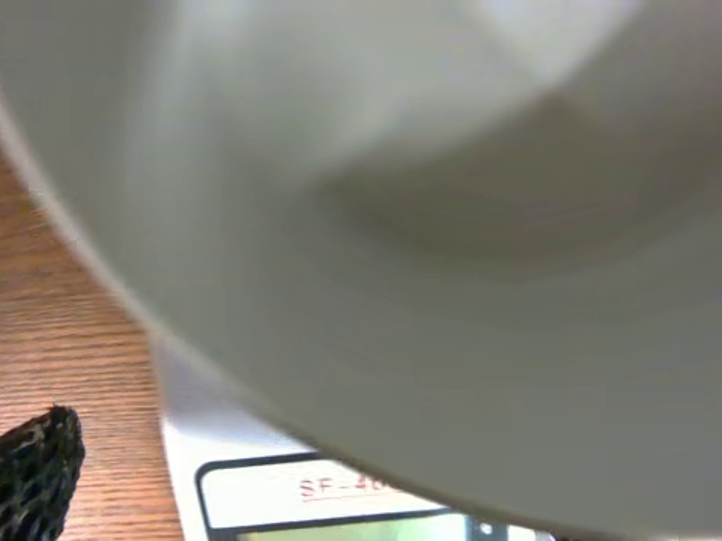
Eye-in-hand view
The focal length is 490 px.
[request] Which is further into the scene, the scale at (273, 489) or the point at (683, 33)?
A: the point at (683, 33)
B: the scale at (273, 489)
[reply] B: the scale at (273, 489)
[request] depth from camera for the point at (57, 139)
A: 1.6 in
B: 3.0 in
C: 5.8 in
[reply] A: 1.6 in
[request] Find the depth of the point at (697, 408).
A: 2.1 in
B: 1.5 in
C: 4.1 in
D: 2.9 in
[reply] A: 2.1 in
